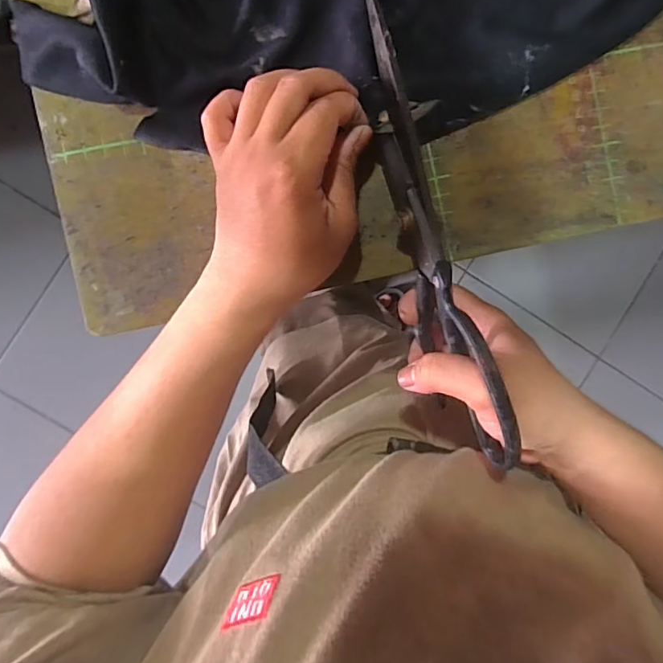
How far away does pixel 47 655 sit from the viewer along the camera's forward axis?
0.225 metres

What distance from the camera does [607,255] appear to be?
1.168m

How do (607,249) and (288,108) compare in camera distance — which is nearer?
(288,108)

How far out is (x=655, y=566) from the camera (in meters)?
0.269

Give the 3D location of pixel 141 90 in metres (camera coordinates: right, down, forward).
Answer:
(-0.098, -0.127, 0.252)

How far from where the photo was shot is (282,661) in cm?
18.7

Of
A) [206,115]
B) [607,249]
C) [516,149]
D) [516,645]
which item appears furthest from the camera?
[607,249]

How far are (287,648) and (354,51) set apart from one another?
263 mm

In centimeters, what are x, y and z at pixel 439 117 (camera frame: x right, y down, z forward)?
(5.9, -11.7, 25.3)

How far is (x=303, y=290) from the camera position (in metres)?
0.244

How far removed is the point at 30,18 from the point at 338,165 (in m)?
0.175

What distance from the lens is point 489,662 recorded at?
19.1 centimetres

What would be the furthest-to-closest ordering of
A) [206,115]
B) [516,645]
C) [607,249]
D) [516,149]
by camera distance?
[607,249] > [516,149] > [206,115] > [516,645]

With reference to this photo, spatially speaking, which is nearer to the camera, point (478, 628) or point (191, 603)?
point (478, 628)

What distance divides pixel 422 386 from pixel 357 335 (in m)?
0.267

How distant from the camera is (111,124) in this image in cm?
26.5

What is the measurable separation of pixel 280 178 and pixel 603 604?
0.219 metres

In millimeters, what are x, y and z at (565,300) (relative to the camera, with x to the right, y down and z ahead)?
(583, -85, 1202)

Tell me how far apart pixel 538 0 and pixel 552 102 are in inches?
2.21

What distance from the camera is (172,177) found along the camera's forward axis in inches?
10.59

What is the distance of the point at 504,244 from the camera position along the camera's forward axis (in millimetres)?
278

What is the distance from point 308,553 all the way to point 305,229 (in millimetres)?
135

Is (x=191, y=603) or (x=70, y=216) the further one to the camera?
(x=70, y=216)
